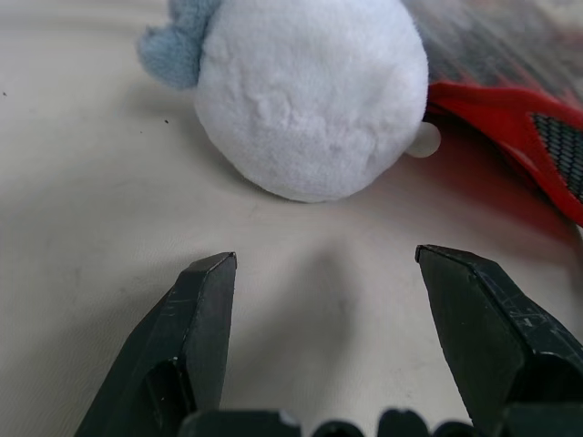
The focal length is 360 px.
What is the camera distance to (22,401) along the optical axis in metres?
0.091

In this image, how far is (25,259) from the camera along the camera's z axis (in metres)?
0.109

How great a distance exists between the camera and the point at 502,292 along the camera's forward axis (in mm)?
71

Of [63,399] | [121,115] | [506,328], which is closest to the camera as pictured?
[506,328]

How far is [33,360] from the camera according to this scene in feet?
0.315

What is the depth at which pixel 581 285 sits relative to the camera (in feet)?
0.541

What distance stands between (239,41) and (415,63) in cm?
5.6

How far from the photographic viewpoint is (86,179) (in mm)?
129

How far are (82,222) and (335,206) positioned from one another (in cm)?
9.4

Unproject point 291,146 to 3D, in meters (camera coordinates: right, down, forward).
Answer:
(0.000, -0.023, 0.109)

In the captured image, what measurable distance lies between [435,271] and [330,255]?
47 millimetres

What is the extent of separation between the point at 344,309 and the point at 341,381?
0.079 ft

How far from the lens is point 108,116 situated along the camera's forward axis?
146 millimetres

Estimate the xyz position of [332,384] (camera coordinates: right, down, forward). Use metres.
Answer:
(0.013, 0.051, 0.112)

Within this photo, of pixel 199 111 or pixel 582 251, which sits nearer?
pixel 199 111

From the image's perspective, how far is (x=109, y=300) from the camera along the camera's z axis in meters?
0.109

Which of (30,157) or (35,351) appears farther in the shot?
(30,157)

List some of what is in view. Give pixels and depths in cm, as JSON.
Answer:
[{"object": "small white plush ball", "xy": [310, 96], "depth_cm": 10.1}]
